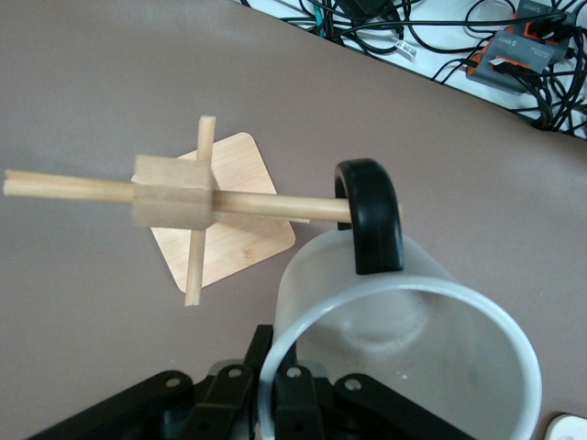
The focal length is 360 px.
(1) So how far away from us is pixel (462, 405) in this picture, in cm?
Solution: 15.0 cm.
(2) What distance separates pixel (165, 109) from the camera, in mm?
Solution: 446 mm.
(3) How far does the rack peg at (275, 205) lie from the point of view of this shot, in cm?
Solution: 15.3 cm.
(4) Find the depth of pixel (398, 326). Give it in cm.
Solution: 19.4 cm.
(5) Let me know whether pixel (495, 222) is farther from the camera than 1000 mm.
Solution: No.
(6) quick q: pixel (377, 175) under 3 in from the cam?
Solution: No.
